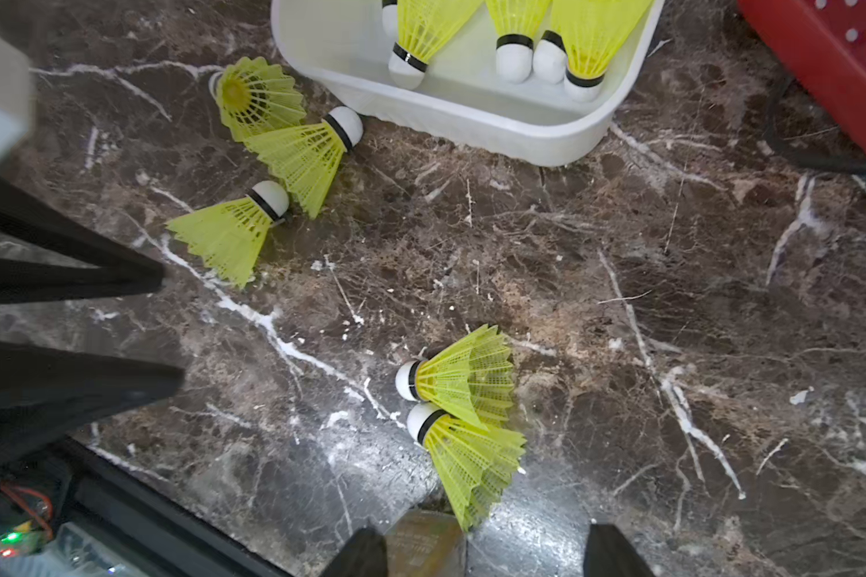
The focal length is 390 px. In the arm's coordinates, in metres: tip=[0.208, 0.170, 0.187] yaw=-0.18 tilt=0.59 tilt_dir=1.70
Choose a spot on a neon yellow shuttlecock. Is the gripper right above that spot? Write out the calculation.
Neon yellow shuttlecock: at (221, 231)
Where the gripper would land: (539, 429)
Offset right in the picture ≈ -0.227 m
Offset up in the picture ≈ 0.130 m
Picture right, in the arm's axes = (cos(yaw), sin(yaw)) = (cos(-0.18), sin(-0.18)) = (0.984, -0.179)
Picture up, in the arm's axes = (-sin(yaw), cos(yaw)) = (0.179, 0.984)
Move = offset right × picture right + offset up × picture up = -0.227 × (0.984, -0.179) + 0.130 × (0.179, 0.984) = (-0.200, 0.169) m
Target = tip + move = (0.208, 0.170) + (-0.200, 0.169) = (0.008, 0.339) m
Distance to move = √((-0.200)² + 0.169²) = 0.262 m
Lined up (within 0.02 m)? 0.262 ≥ 0.02, so no
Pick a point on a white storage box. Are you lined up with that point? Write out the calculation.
White storage box: at (329, 45)
Where the gripper would land: (539, 429)
Offset right in the picture ≈ -0.159 m
Offset up in the picture ≈ 0.271 m
Picture right, in the arm's axes = (cos(yaw), sin(yaw)) = (cos(-0.18), sin(-0.18)) = (0.984, -0.179)
Picture up, in the arm's axes = (-sin(yaw), cos(yaw)) = (0.179, 0.984)
Move = offset right × picture right + offset up × picture up = -0.159 × (0.984, -0.179) + 0.271 × (0.179, 0.984) = (-0.108, 0.295) m
Target = tip + move = (0.208, 0.170) + (-0.108, 0.295) = (0.100, 0.465) m
Distance to move = √((-0.108)² + 0.295²) = 0.314 m
Lined up (within 0.02 m)? 0.314 ≥ 0.02, so no
